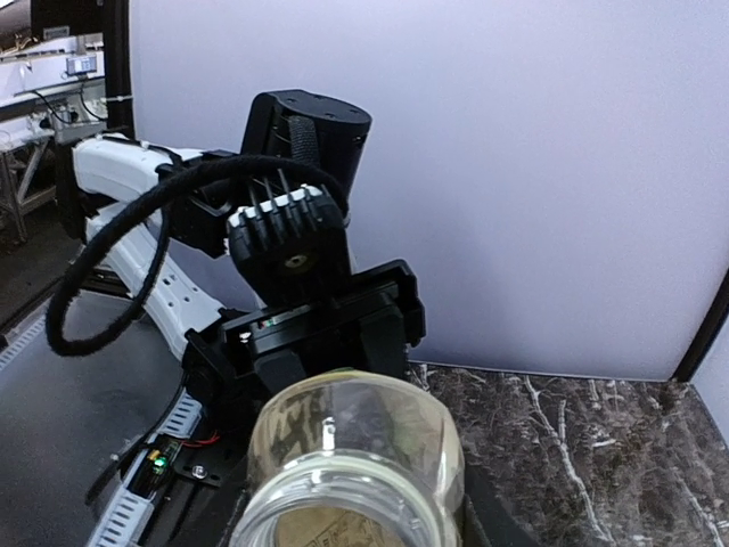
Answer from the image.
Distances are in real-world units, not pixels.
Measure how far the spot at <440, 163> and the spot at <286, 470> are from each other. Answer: 44.6cm.
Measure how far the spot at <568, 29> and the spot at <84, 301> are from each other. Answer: 88.8cm.
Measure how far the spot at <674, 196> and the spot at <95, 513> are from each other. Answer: 83.4cm.
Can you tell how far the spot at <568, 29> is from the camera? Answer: 35.3cm.
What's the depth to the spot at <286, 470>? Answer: 7.7cm.
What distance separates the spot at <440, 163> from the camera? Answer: 46.6cm.
